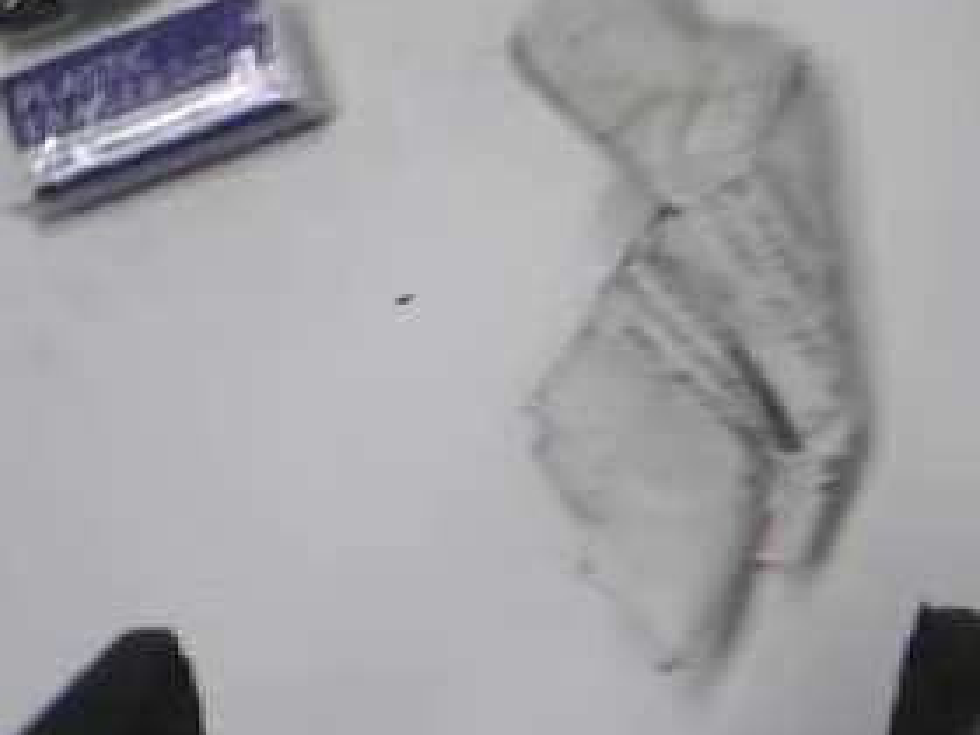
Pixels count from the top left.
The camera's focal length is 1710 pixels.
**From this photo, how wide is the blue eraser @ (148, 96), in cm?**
2.1 cm

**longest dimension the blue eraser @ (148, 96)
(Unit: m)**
0.048 m

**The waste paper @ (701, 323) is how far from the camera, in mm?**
237 mm

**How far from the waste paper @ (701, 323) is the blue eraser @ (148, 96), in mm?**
88 mm

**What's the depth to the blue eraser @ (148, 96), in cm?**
25.1 cm

